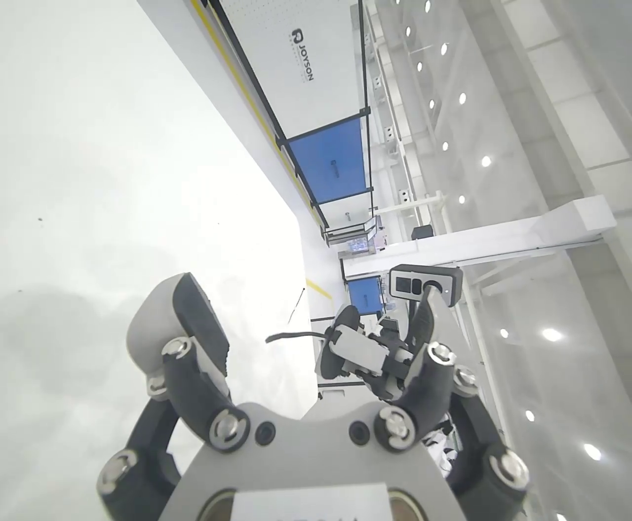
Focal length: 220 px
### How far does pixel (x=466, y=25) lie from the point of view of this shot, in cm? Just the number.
344.6

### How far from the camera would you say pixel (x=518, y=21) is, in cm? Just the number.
278.5

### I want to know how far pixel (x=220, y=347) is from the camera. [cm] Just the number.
9.3

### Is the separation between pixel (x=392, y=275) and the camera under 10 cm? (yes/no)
no

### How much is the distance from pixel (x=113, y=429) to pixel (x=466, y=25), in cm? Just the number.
572.4

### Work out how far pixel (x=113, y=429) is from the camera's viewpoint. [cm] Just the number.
17.1

